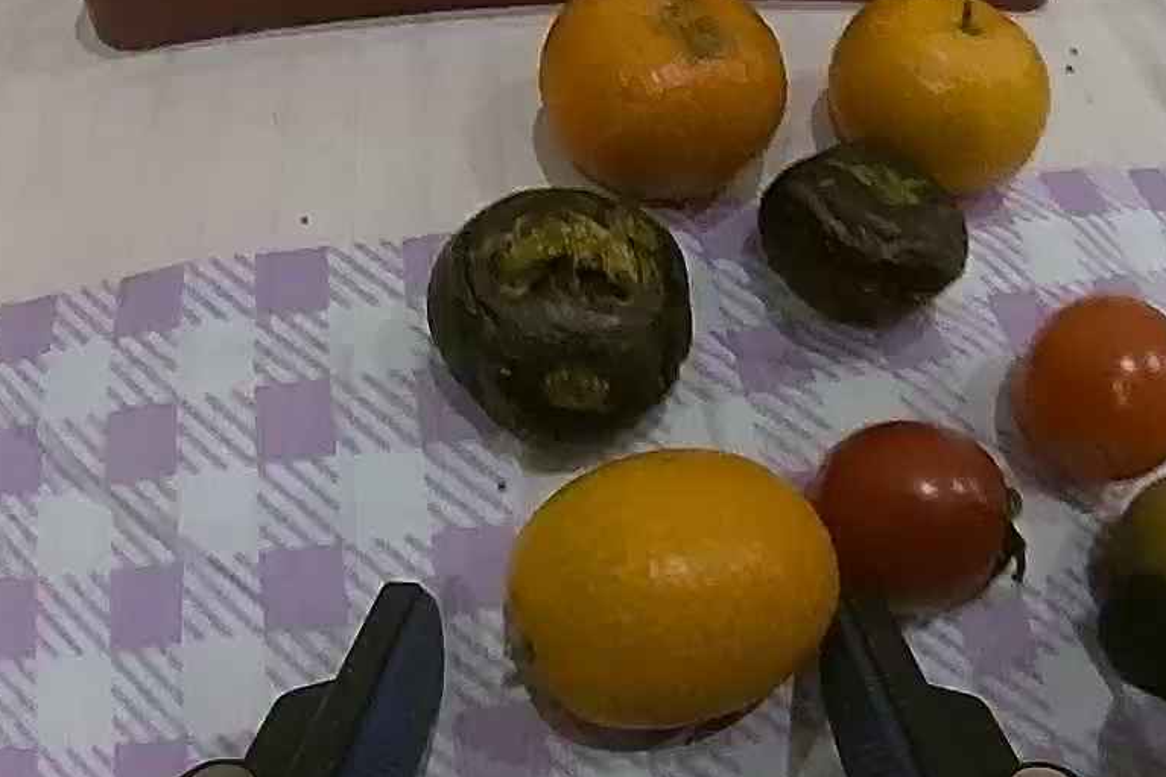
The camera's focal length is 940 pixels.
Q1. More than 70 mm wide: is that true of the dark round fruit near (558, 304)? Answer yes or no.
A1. No.

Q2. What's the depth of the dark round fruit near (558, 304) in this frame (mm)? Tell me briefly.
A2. Somewhere near 128 mm.

